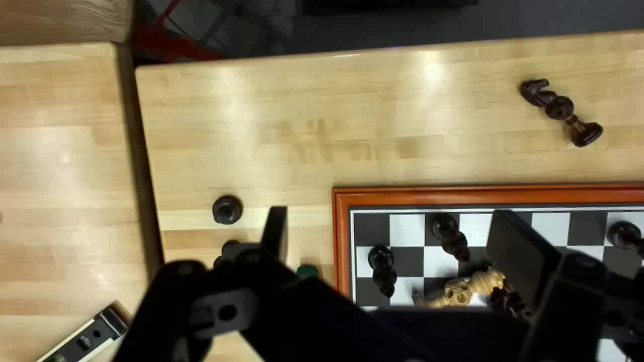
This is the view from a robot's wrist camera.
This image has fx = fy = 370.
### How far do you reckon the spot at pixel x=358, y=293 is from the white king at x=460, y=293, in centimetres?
~11.6 centimetres

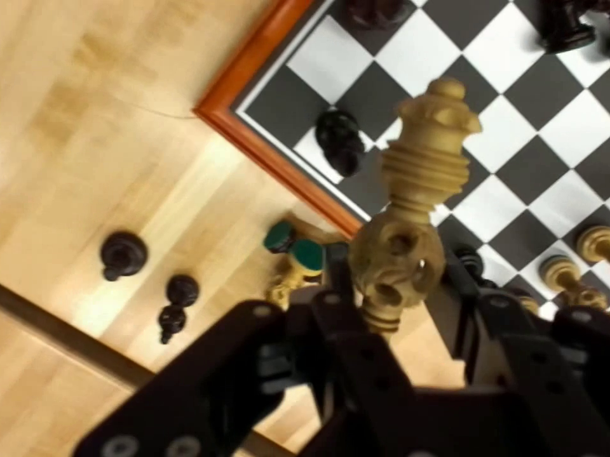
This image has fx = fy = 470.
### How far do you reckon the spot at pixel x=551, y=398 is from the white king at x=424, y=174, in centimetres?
~6.8 centimetres

